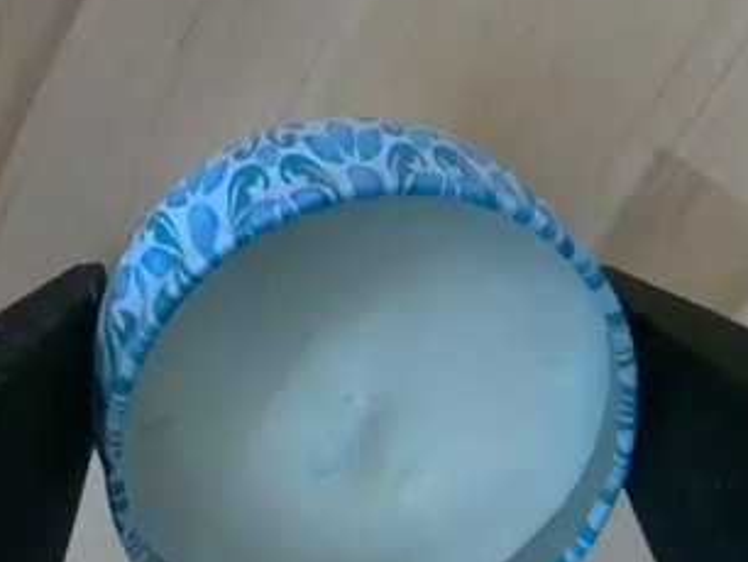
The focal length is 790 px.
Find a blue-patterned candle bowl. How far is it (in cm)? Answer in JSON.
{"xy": [367, 360], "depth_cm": 8.8}
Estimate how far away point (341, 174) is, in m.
0.076
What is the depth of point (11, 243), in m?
0.113
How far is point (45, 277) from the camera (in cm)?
11.5
